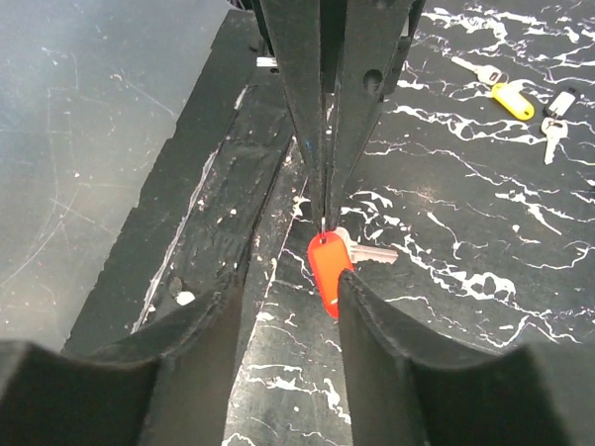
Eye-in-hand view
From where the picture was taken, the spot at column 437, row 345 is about 8 cm away.
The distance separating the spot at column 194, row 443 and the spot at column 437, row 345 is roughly 5 cm.
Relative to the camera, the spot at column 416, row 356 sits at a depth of 7 cm.
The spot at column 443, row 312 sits 33 cm from the camera.
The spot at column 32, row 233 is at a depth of 37 cm.
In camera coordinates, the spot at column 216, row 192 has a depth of 38 cm.
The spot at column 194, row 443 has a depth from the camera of 8 cm.
